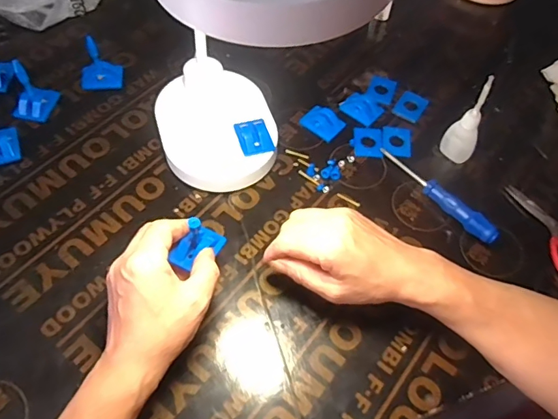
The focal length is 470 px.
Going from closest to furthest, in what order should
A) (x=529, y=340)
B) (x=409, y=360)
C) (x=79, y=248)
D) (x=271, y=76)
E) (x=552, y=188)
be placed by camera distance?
(x=529, y=340) < (x=409, y=360) < (x=79, y=248) < (x=552, y=188) < (x=271, y=76)

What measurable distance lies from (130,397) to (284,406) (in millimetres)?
123

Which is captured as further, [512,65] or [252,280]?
[512,65]

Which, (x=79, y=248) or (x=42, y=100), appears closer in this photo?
(x=79, y=248)

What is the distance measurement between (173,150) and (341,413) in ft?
0.98

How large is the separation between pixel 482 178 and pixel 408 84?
0.16 meters

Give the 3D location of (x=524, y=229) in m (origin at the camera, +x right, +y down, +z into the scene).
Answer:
(0.256, 0.021, 0.473)

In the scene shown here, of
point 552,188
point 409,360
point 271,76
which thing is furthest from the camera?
point 271,76

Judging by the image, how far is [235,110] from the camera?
51.2cm

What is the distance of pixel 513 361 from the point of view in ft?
1.18

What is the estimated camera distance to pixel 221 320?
0.41 metres

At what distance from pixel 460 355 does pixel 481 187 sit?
0.629 feet

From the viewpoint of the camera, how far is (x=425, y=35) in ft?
2.10

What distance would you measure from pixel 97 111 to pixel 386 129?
12.96 inches

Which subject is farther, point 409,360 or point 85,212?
point 85,212

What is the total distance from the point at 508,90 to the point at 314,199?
0.985ft

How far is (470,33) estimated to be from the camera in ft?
2.16

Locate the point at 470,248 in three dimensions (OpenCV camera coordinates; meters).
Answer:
(0.195, 0.039, 0.462)

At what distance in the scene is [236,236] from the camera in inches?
18.12

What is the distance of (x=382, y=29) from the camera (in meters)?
0.66

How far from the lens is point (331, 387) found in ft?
1.25

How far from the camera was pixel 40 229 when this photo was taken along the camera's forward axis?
0.46 meters

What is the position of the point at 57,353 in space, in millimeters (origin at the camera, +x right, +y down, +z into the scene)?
(-184, 120, 391)
